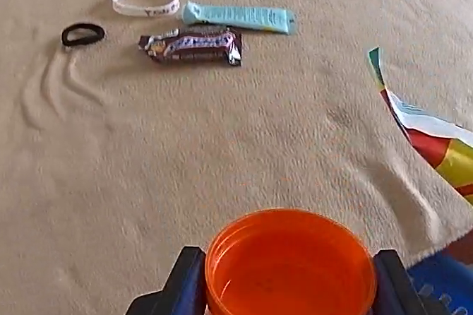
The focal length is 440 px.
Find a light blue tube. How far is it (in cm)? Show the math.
Pixel: (242, 16)
Edges: (181, 11), (295, 22)
Size in the image = √((295 − 181)² + (22 − 11)²) = 115 px
Real size ≈ 10.2 cm
Distance from the camera = focal length × real size / size in the image = 440 × 10.2 / 115 = 39.0 cm
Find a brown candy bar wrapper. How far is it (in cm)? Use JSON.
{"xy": [193, 48], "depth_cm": 33.2}
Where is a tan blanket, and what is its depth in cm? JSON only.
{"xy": [143, 163], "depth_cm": 27.2}
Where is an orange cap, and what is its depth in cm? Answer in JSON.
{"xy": [289, 290], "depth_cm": 12.0}
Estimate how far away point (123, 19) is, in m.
0.375
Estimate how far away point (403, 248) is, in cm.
24.9
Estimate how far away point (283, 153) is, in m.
0.288
